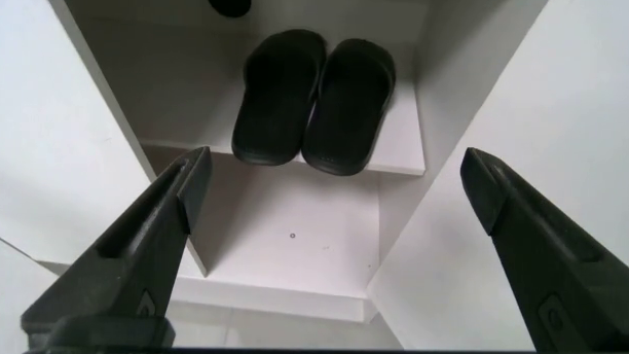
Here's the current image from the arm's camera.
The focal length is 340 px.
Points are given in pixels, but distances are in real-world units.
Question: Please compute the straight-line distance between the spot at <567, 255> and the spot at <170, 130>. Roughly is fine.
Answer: My estimate is 14 inches.

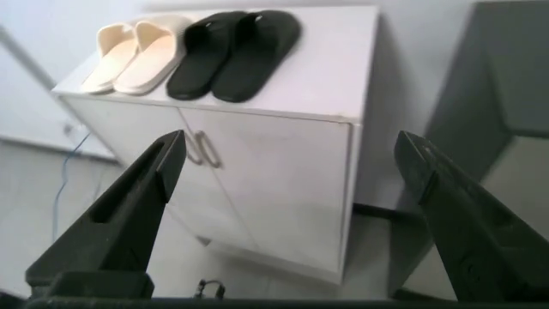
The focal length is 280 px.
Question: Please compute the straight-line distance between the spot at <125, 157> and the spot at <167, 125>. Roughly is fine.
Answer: My estimate is 9 inches.

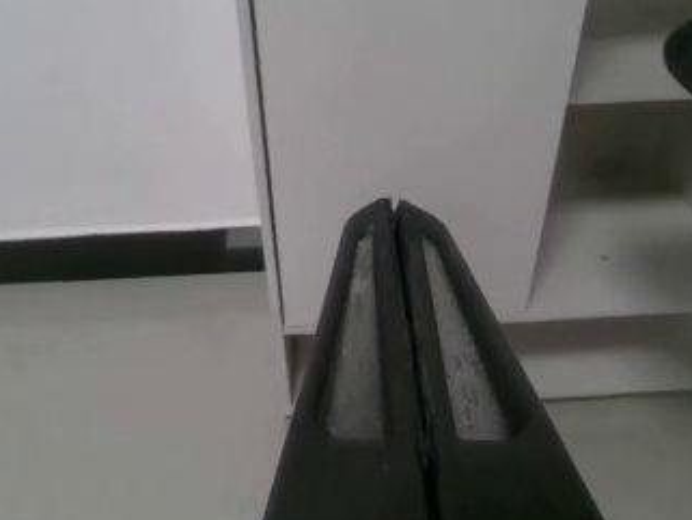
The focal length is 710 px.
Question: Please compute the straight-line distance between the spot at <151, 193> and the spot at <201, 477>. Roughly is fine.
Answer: My estimate is 12 inches.

